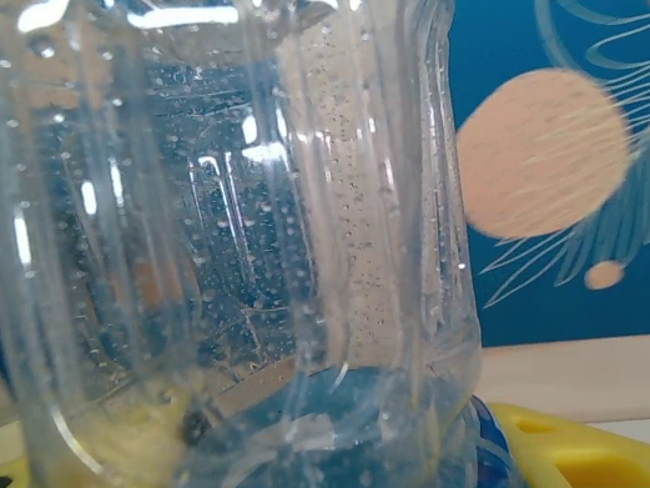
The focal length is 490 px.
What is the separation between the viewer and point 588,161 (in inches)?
18.31

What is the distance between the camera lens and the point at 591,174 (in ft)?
1.54

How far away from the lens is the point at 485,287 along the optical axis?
1.771ft

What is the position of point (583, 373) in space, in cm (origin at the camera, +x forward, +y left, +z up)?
(58.3, -31.5, -15.9)

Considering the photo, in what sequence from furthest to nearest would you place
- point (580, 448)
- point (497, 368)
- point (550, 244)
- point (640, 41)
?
point (497, 368) → point (550, 244) → point (640, 41) → point (580, 448)

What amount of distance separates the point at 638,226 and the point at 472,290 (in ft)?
0.60

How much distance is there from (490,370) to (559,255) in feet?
0.56

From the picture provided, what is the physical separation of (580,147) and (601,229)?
95 millimetres

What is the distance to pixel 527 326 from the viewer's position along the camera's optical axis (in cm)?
55.9

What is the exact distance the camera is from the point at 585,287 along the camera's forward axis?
52.9cm

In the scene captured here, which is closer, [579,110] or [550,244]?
[579,110]

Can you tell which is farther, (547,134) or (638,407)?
(638,407)

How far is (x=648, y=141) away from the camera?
0.45 meters

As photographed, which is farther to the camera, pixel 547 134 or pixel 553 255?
pixel 553 255

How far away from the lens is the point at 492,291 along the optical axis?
1.777 feet

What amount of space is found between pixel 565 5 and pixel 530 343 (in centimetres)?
36.4

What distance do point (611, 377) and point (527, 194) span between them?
27.7 cm

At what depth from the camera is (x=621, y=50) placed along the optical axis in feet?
1.37

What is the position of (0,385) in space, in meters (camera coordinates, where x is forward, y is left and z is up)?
(0.468, 0.302, -0.132)

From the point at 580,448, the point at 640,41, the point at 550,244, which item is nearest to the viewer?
the point at 580,448

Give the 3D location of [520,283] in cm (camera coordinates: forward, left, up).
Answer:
(53.4, -21.7, -4.4)

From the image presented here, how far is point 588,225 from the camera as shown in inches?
19.49

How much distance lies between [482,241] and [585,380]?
24.0cm
